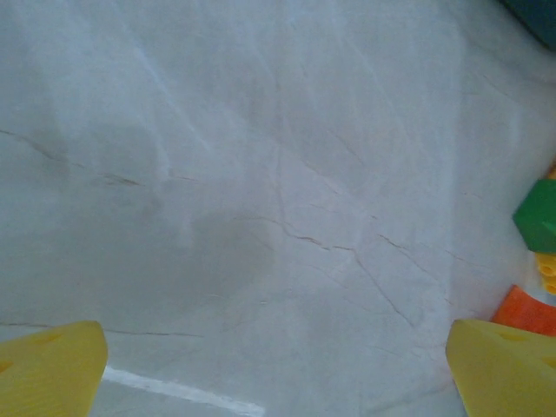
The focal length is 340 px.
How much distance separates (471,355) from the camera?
0.083 meters

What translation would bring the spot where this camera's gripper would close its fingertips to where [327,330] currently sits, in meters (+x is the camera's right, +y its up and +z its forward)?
(0.023, -0.018, 0.055)

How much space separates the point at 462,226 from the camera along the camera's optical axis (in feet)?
0.584

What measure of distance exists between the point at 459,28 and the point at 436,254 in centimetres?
10.9

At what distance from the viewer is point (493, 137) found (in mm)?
179

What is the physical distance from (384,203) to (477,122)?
0.234ft

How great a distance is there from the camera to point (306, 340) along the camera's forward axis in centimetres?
14.4

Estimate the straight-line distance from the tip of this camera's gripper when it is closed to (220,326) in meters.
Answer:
0.040

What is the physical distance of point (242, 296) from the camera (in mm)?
129

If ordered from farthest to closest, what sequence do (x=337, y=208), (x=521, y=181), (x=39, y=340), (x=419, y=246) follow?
1. (x=521, y=181)
2. (x=419, y=246)
3. (x=337, y=208)
4. (x=39, y=340)

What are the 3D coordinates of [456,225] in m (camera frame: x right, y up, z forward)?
(0.095, -0.008, 0.175)

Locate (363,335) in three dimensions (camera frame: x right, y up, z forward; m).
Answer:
(0.042, -0.059, 0.158)

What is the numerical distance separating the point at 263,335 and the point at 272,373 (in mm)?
18

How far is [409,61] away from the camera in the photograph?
149 millimetres

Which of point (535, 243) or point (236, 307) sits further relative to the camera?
point (535, 243)

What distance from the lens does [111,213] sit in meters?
0.106

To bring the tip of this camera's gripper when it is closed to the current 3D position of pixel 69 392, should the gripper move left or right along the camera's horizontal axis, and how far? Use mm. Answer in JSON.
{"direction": "left", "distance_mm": 48}

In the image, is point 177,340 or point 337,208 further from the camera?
point 337,208

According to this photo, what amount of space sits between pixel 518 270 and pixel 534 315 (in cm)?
2.7

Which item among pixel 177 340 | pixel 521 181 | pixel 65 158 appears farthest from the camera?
pixel 521 181

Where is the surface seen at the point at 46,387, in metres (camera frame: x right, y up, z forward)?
(-0.047, -0.037, 0.070)

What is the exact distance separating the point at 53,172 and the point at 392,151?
129 millimetres

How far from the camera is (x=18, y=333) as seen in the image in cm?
9.9

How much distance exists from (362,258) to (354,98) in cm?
6.9

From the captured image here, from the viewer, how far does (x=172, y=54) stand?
108mm

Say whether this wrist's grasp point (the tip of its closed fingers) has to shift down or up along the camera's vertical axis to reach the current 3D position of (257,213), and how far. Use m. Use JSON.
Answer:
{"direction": "up", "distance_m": 0.034}

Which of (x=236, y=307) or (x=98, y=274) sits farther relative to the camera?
(x=236, y=307)
